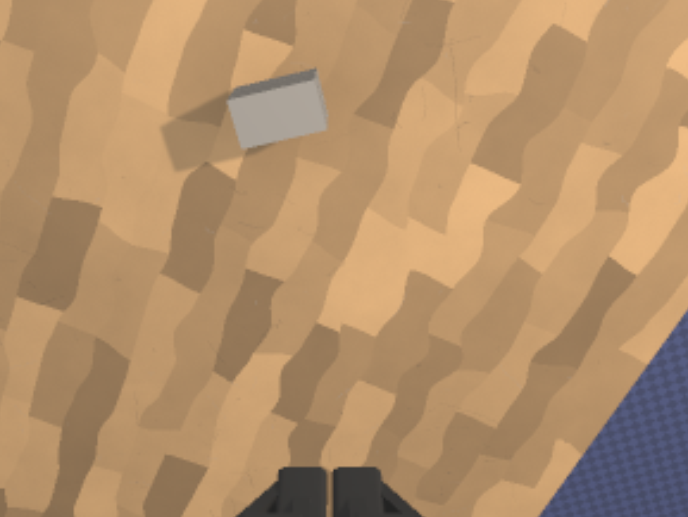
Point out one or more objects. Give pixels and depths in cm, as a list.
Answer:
- block (279, 108): 36.1 cm

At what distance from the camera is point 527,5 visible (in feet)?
1.215

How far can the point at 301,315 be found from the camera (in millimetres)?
450

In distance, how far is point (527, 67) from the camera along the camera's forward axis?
0.384 metres

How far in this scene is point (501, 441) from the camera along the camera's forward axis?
19.36 inches

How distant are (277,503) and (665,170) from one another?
14.51 inches

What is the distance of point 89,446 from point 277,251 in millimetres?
203

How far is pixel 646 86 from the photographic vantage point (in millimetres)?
388

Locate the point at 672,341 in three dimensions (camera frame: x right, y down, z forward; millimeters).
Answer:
(621, 158, 1349)

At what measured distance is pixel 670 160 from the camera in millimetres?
406

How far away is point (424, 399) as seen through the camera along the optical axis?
477mm

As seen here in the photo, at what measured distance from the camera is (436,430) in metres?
0.488

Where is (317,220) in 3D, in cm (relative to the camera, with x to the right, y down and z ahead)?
(-1.5, -2.2, 42.2)
